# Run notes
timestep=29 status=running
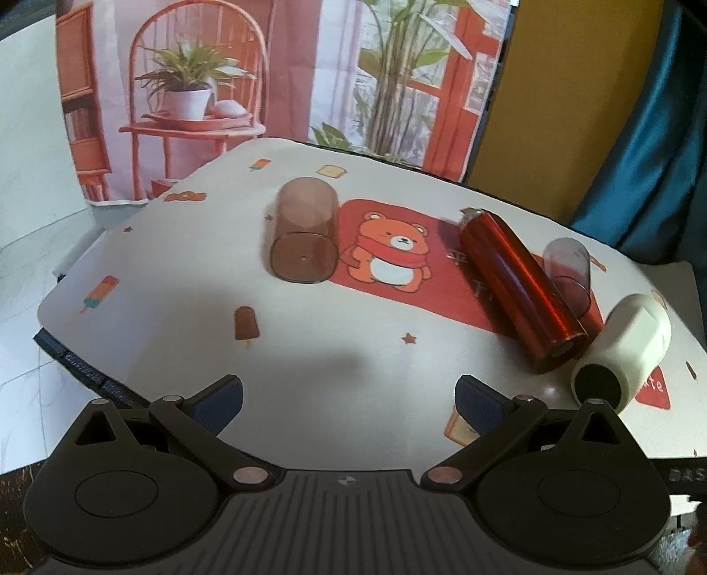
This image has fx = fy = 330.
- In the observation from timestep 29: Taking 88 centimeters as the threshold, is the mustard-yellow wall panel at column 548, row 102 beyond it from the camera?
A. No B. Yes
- A.
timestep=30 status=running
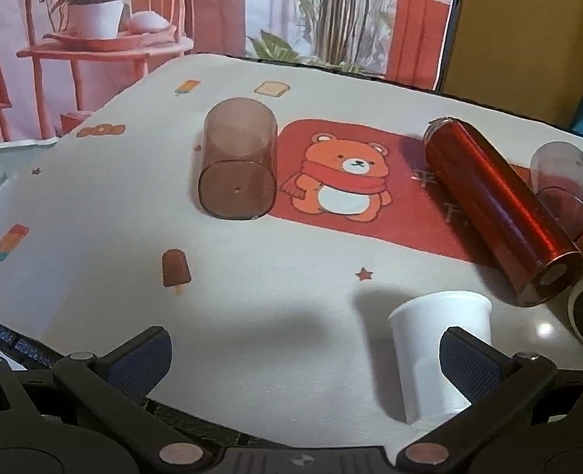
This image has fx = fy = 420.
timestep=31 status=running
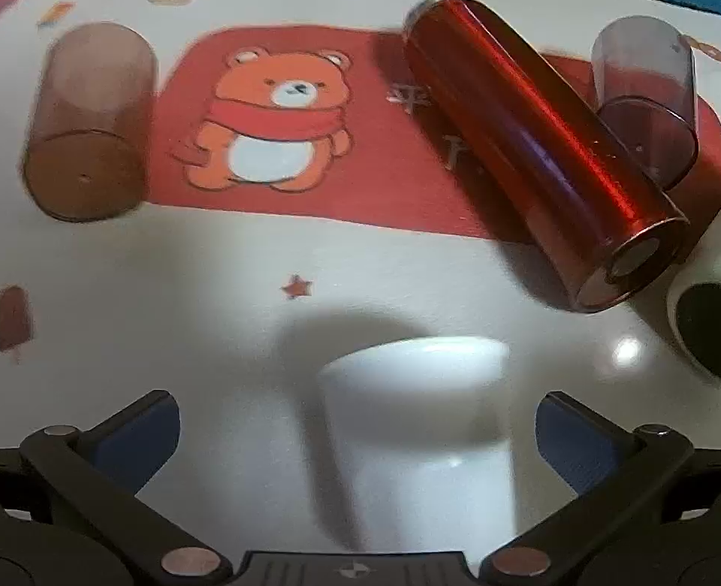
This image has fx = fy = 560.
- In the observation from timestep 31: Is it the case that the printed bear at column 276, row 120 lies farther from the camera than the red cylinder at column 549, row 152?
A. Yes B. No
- A.
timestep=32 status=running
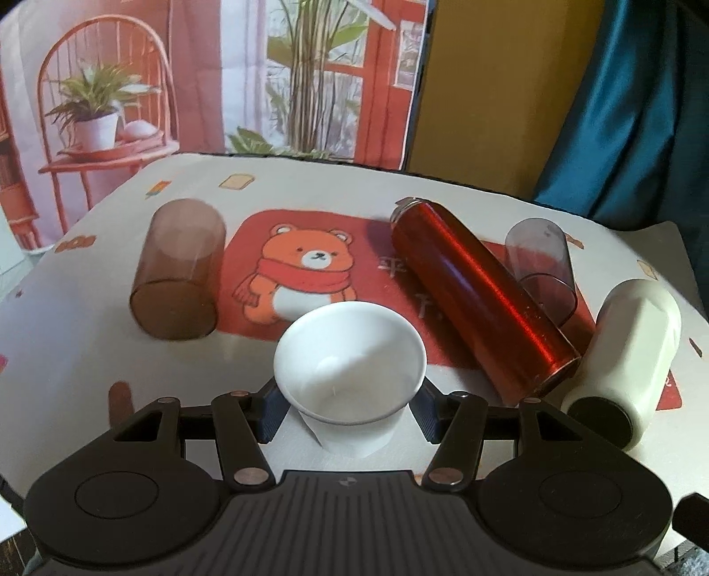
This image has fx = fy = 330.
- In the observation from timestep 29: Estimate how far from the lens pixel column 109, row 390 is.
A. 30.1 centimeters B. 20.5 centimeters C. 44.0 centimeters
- B.
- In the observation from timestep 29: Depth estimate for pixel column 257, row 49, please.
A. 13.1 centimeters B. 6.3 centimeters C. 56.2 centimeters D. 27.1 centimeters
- C.
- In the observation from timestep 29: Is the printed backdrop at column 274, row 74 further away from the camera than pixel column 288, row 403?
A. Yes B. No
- A.
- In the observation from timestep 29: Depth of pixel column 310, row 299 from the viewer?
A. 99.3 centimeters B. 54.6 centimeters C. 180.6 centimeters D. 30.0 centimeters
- D.
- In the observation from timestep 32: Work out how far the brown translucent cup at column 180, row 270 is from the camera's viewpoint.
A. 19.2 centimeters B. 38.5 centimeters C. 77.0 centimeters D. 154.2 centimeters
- A.
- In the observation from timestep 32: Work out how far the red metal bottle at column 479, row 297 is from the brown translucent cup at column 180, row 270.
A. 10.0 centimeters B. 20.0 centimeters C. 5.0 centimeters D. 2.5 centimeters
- B.
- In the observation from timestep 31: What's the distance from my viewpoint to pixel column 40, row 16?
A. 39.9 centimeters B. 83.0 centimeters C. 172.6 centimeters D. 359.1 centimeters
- A.
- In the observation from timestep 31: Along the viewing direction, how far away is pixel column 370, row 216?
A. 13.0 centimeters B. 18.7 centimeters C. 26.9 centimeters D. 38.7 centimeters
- C.
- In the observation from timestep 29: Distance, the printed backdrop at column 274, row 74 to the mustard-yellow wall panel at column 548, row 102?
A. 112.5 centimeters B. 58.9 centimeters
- B.
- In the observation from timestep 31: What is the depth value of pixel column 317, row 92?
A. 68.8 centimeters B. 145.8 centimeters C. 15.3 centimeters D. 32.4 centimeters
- D.
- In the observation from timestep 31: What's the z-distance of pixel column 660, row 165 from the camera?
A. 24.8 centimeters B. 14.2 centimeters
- A.
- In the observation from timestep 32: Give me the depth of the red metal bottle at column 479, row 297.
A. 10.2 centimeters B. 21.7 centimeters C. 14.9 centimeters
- B.
